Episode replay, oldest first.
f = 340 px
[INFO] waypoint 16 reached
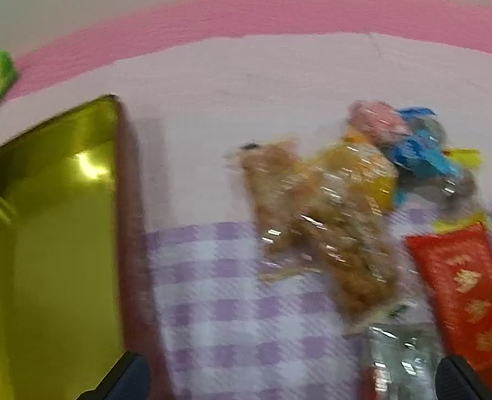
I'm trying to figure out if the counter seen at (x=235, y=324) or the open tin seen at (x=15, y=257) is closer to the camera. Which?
counter
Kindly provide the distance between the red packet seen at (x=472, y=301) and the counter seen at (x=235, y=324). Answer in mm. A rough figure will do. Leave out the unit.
141
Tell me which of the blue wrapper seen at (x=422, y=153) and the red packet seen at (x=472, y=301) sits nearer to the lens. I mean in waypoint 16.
red packet
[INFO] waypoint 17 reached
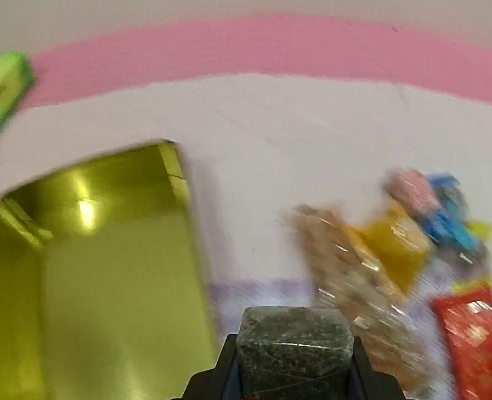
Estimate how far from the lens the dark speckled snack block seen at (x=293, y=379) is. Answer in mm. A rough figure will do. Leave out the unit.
94
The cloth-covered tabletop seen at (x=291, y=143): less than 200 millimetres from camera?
no
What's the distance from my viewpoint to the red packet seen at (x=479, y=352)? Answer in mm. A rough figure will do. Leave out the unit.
191
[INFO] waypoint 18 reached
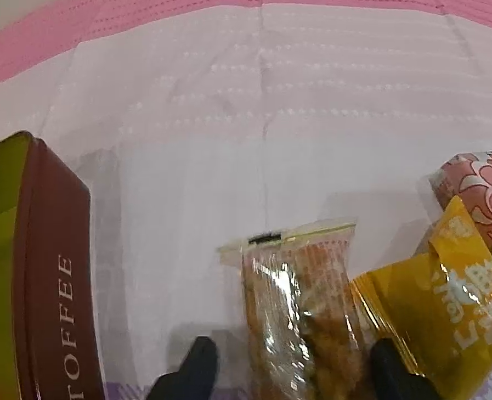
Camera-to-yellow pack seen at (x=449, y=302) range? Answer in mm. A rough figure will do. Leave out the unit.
84
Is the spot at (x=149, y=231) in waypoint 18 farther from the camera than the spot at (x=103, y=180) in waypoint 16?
no
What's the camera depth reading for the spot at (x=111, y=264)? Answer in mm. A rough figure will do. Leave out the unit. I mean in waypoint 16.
207
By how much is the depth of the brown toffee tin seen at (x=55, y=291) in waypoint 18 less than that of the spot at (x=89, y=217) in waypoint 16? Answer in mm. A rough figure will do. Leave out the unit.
117
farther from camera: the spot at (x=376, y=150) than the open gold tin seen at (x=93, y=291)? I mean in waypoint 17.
yes
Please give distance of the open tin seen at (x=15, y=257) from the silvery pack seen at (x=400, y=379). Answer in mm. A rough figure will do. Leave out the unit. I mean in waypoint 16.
280
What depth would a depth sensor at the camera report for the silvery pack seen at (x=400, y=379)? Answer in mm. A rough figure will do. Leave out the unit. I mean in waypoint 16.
144
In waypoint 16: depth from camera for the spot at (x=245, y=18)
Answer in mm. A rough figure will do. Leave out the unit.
404
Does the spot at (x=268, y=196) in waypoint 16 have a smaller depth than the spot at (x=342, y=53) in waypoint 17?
yes
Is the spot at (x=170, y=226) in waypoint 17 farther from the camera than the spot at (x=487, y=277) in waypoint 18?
yes
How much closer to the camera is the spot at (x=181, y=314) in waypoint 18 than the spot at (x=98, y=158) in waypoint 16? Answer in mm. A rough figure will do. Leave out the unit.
140
